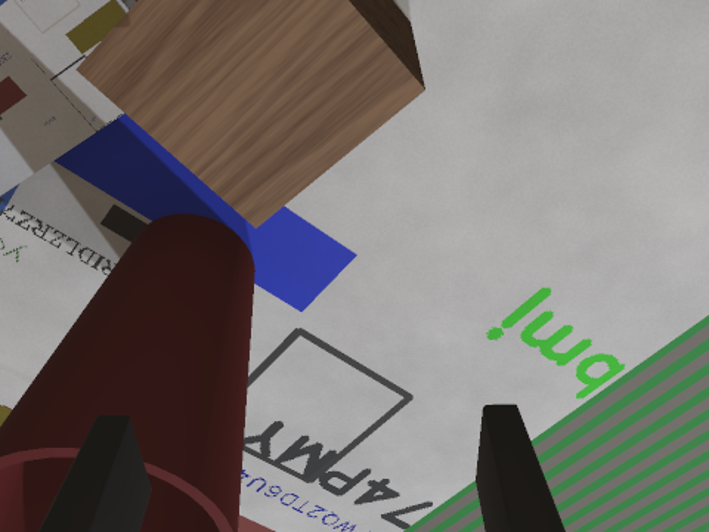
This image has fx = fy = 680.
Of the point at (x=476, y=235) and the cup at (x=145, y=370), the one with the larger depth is the point at (x=476, y=235).
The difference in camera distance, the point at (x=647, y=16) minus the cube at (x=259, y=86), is 4 cm.
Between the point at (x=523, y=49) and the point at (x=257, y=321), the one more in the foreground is the point at (x=523, y=49).
